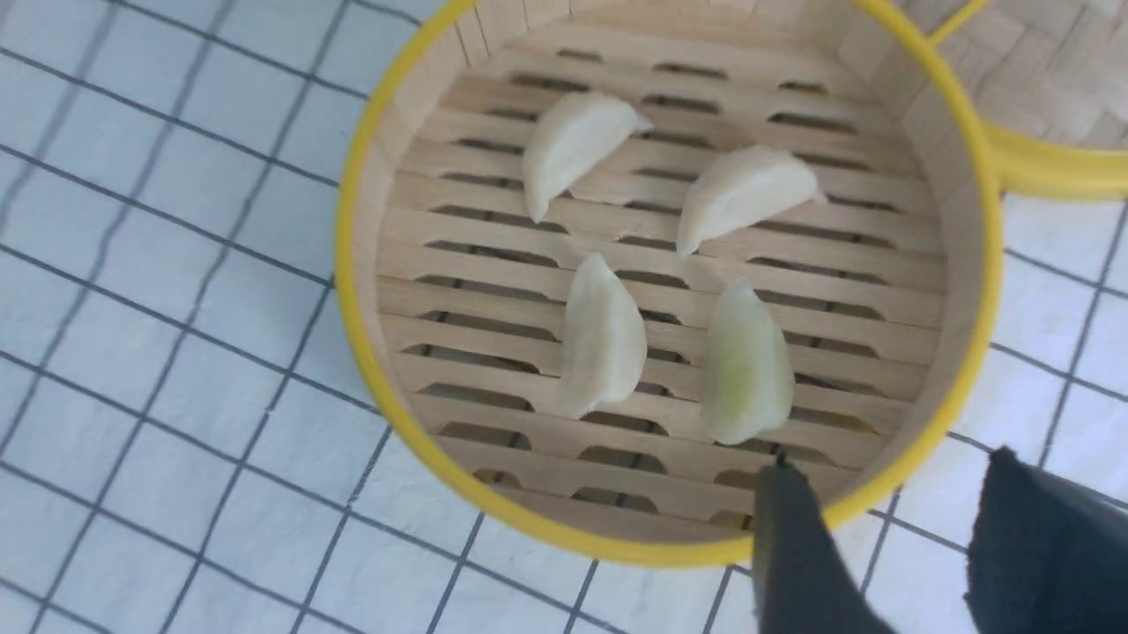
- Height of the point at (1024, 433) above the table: 0.0 centimetres
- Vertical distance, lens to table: 32.3 centimetres
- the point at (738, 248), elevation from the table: 2.7 centimetres
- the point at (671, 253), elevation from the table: 2.6 centimetres
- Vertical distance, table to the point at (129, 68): 0.0 centimetres
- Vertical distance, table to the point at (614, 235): 2.6 centimetres
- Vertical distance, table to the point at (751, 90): 2.9 centimetres
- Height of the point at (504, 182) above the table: 2.3 centimetres
